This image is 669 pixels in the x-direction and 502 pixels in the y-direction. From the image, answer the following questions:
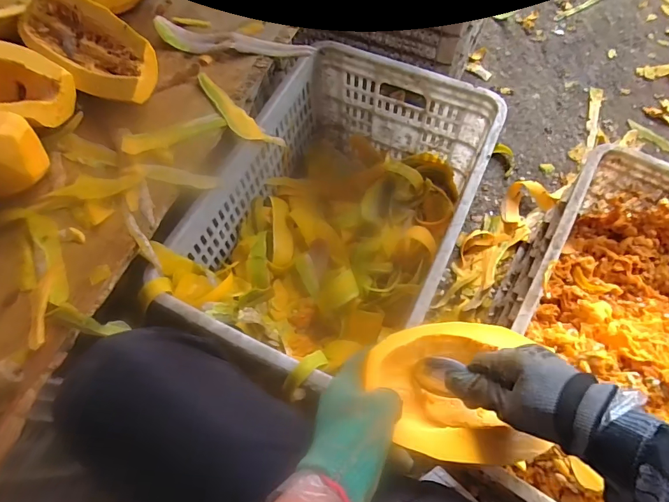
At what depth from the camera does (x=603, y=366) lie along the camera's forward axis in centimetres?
51.9

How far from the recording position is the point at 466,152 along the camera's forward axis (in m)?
0.811

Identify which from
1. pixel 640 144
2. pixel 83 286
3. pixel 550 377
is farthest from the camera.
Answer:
pixel 640 144

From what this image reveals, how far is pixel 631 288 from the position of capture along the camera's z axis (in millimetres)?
668

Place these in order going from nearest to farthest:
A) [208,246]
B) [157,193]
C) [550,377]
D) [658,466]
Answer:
[658,466] < [550,377] < [157,193] < [208,246]

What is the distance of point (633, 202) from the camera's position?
0.709 m

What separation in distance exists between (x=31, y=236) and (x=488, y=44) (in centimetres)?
115.5

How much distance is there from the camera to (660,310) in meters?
0.629

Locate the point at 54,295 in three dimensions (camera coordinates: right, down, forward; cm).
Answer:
(-32.1, 5.2, 47.6)

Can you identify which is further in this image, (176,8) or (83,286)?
(176,8)

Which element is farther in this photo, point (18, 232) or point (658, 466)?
point (18, 232)

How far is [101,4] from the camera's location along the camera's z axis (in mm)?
606

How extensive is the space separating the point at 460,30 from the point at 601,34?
20.28 inches

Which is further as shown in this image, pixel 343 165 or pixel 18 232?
pixel 343 165

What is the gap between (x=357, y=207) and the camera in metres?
0.809

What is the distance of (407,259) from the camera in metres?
0.734

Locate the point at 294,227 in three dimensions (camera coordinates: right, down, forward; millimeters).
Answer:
(-77, -45, 801)

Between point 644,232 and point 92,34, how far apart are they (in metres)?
0.916

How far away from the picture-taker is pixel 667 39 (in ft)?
3.578

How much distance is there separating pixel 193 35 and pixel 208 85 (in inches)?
4.40

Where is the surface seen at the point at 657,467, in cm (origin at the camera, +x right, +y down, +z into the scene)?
(22.5, 15.1, 28.9)

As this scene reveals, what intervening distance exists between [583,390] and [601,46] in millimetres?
1140

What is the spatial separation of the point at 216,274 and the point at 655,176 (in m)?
0.716
